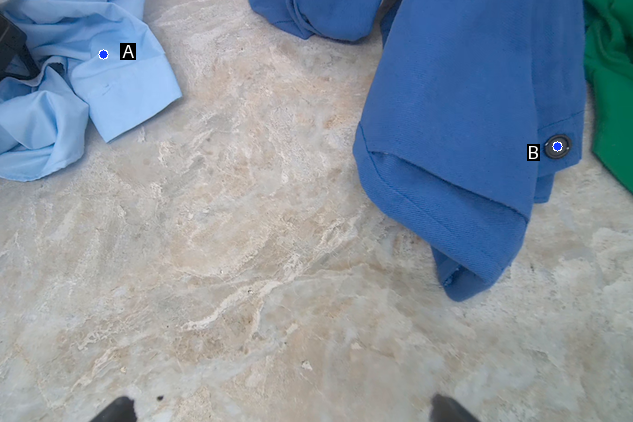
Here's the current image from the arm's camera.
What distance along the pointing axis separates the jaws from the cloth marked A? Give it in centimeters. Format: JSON {"result_cm": 36}
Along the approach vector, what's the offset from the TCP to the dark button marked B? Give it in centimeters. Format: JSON {"result_cm": 22}
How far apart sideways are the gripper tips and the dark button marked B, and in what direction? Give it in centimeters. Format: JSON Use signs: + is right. {"right_cm": 24}
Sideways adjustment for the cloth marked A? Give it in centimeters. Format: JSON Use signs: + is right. {"right_cm": -21}
